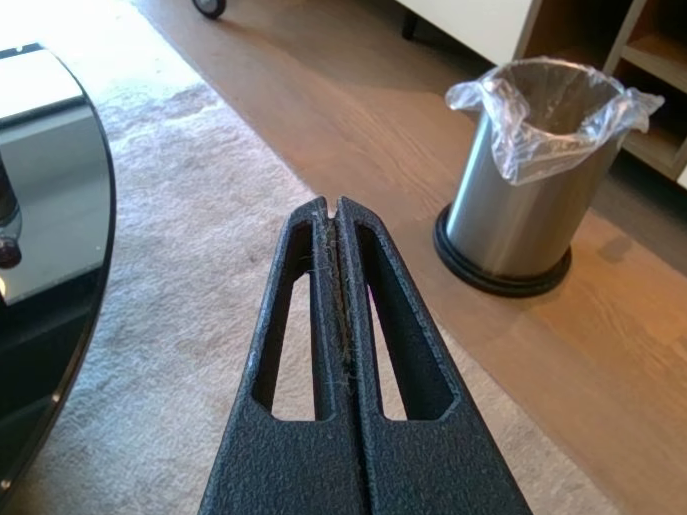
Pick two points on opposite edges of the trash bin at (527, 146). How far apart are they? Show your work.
Real span ~ 36.5 cm
Edge pixels: (456, 274), (574, 64)
Apparent span = sqrt((574 - 456)**2 + (274 - 64)**2) = 241 px
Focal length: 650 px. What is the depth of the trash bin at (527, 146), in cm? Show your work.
Depth = focal length * real span / apparent span = 650 * 36.5 / 241 = 98.4 cm
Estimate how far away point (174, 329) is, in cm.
98.5
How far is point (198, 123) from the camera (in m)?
1.339
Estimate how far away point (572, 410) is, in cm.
91.8
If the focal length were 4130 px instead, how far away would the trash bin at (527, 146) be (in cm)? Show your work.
Depth = focal length * real span / apparent span = 4130 * 36.5 / 241 = 625.5 cm
